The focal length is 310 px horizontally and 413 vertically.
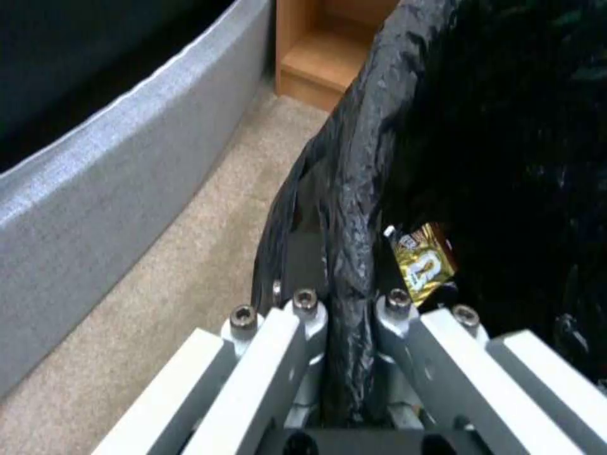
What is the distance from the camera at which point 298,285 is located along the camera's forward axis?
98mm

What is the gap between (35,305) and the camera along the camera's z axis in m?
0.360

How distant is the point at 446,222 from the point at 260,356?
248mm

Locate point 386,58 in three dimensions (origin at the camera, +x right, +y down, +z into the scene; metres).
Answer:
(0.031, -0.047, 0.113)

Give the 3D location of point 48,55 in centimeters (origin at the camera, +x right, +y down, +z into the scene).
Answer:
(-26.8, -13.5, 32.0)

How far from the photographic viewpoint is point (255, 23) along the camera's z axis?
24.51 inches

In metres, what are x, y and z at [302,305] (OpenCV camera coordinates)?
(0.000, 0.018, 0.092)

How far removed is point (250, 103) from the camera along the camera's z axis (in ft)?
2.440

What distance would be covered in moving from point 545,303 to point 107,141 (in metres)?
0.463

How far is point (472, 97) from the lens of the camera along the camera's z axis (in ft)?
0.643

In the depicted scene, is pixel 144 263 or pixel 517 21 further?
pixel 144 263

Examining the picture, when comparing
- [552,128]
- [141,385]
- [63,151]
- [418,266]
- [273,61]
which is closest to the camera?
[552,128]

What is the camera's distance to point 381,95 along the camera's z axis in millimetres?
110

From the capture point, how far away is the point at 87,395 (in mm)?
385

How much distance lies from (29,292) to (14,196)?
9.0 centimetres

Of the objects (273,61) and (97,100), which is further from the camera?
(273,61)

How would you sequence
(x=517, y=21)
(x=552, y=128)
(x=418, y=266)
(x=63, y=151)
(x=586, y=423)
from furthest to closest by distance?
(x=63, y=151) → (x=418, y=266) → (x=552, y=128) → (x=517, y=21) → (x=586, y=423)

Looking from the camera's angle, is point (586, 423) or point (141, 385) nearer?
point (586, 423)

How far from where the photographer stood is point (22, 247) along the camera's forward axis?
32.4cm

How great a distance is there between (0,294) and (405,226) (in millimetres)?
419

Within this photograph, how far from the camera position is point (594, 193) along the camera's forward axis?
192 millimetres

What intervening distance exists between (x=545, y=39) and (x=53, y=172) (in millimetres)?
441

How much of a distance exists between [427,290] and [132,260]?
16.64 inches
